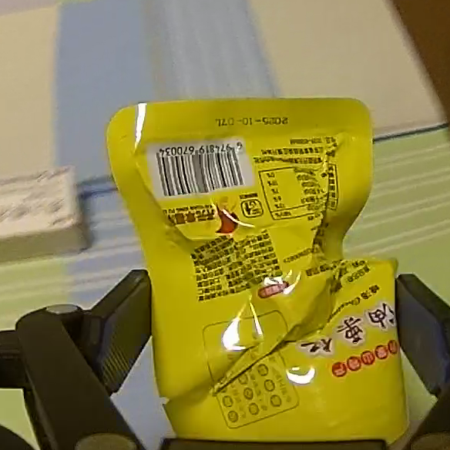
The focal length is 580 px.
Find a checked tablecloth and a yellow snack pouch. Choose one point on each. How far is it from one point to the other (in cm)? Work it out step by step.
Checked tablecloth: at (151, 26), depth: about 40.2 cm
Yellow snack pouch: at (266, 257), depth: about 14.5 cm
Gap in the image plane: about 14.4 cm
Depth gap = 40.2 - 14.5 = 25.7 cm
Distance = sqrt(gap in the image plane^2 + depth gap^2) = sqrt(14.4^2 + 25.7^2) = 29.5 cm
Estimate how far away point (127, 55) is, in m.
0.383
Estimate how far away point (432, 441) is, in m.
0.062
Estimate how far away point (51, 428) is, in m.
0.064
